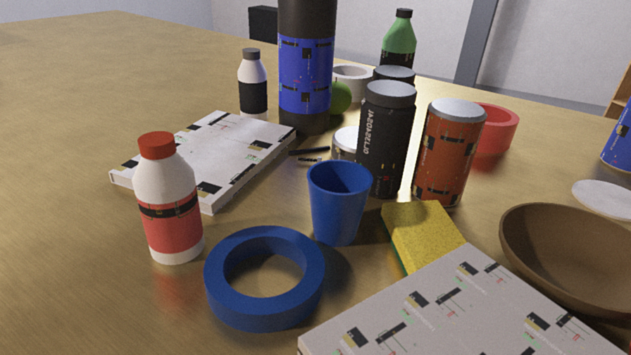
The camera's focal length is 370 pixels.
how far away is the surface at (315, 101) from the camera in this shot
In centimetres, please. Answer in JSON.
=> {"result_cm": 59.0}
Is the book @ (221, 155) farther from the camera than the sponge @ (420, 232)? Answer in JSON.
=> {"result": true}
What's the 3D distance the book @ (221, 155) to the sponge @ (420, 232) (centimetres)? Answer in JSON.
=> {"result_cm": 28.8}
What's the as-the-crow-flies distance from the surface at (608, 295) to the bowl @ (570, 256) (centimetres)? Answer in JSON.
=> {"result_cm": 5.1}
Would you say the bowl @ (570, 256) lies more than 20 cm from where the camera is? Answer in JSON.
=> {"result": true}
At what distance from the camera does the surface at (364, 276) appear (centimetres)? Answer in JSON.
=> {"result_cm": 36.7}
